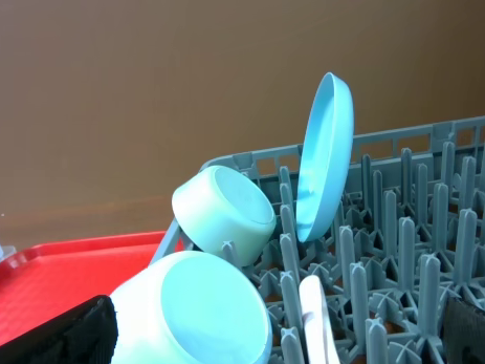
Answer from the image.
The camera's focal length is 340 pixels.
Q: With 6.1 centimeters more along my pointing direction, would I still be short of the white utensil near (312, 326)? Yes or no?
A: Yes
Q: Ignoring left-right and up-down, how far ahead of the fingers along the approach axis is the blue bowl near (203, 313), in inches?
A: Estimated 3.4 inches.
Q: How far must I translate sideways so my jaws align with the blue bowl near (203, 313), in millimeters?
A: About 47 millimeters left, I think.
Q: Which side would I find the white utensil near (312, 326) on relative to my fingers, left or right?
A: My answer: right.
